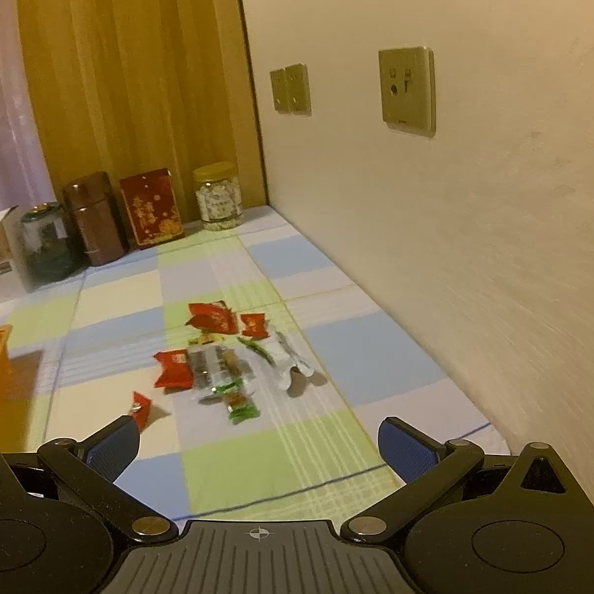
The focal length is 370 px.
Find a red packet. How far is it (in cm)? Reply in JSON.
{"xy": [175, 371], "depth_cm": 42.6}
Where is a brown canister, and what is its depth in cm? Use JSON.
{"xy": [91, 202], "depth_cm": 69.4}
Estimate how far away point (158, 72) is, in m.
0.66
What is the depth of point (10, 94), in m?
1.12
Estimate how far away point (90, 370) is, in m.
0.48
